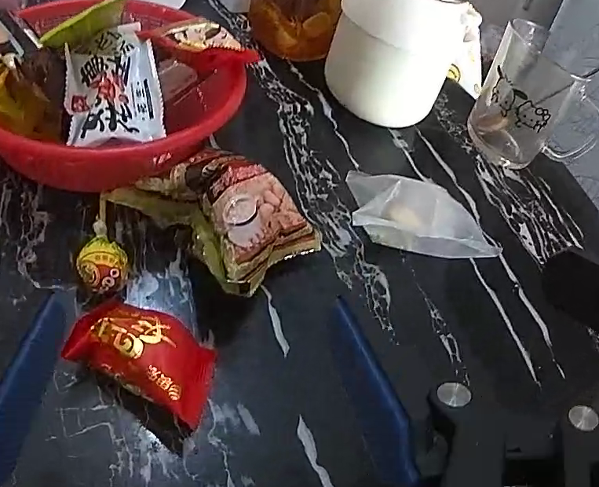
Give a pixel on the peanut packet, and its distance along the optical axis in millimetres. -> (247, 221), 222 millimetres
Find a red snack packet. Give the pixel, then the depth in millimetres. -> (140, 360), 180 millimetres
I'd like the distance from the camera to the small yellow round candy. Report lengths in millimetres. -> 210
